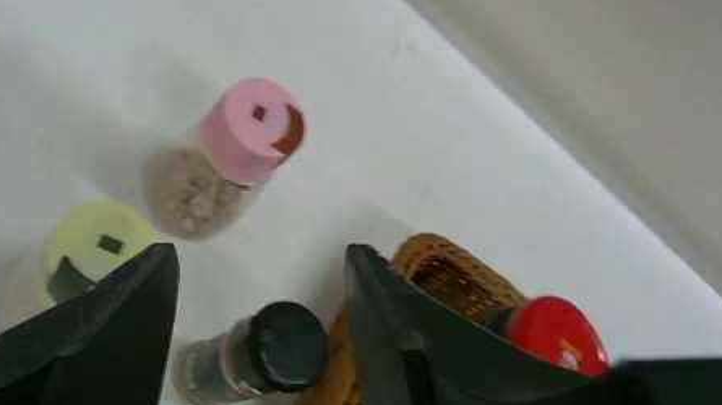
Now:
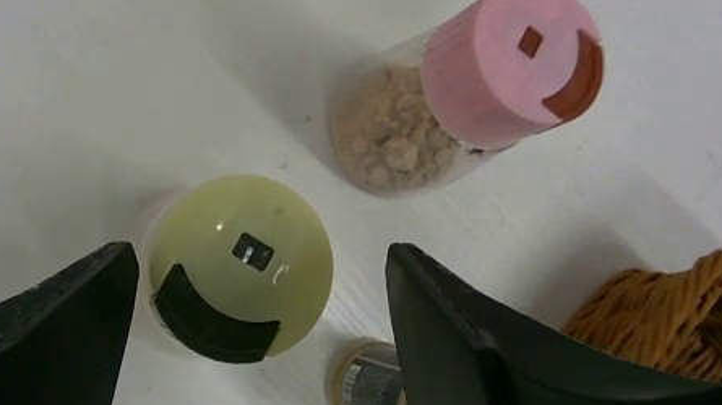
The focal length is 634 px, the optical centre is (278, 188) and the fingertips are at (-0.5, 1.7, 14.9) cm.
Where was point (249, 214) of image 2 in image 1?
[104, 223]
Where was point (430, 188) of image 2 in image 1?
[226, 227]
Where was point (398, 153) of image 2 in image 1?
[198, 206]
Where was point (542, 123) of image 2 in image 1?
[274, 157]
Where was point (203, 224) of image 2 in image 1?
[74, 232]
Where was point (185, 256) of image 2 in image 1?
[68, 251]
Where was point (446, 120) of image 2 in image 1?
[221, 170]
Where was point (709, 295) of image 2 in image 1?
[411, 264]
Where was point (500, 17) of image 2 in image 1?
[239, 101]
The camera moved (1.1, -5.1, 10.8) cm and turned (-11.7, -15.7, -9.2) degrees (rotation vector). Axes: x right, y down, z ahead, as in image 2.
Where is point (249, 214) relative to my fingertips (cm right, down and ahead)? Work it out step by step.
In image 1: (104, 223)
Lens distortion: small
Corrected for the turn = (104, 223) rotated by (11.7, 15.7, 9.2) degrees = (288, 80)
Parallax in y = 80 - 214 = -134 px
Pixels from centre = 80 - 188 = -108 px
Depth = (focal length * move down - pixels from centre * move ahead) / parallax = (634 * (-5.1) - (-108) * 10.8) / (-134) = (-3233.4 - (-1166.4)) / (-134) = -2067 / (-134) = 15.4 cm
Right of the camera = (x - centre x) * depth / focal length = (249 - 278) * 15.4 / 634 = -0.7 cm
Down from the camera = (y - centre y) * depth / focal length = (214 - 188) * 15.4 / 634 = 0.6 cm
From the fingertips = (right, down, depth) - fingertips = (-0.7, 0.6, 15.4) - (-0.5, 1.7, 14.9) = (-0.2, -1.1, 0.5) cm
Is that point where the fingertips would close? maybe
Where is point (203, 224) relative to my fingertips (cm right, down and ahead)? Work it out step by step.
In image 1: (74, 232)
Lens distortion: small
Corrected for the turn = (74, 232) rotated by (11.7, 15.7, 9.2) degrees = (259, 84)
Parallax in y = 84 - 224 = -140 px
Pixels from centre = 84 - 188 = -104 px
Depth = (focal length * move down - pixels from centre * move ahead) / parallax = (634 * (-5.1) - (-104) * 10.8) / (-140) = (-3233.4 - (-1123.2)) / (-140) = -2110.2 / (-140) = 15.1 cm
Right of the camera = (x - centre x) * depth / focal length = (203 - 278) * 15.1 / 634 = -1.8 cm
Down from the camera = (y - centre y) * depth / focal length = (224 - 188) * 15.1 / 634 = 0.9 cm
From the fingertips = (right, down, depth) - fingertips = (-1.8, 0.9, 15.1) - (-0.5, 1.7, 14.9) = (-1.3, -0.8, 0.2) cm
Is that point where the fingertips would close? maybe
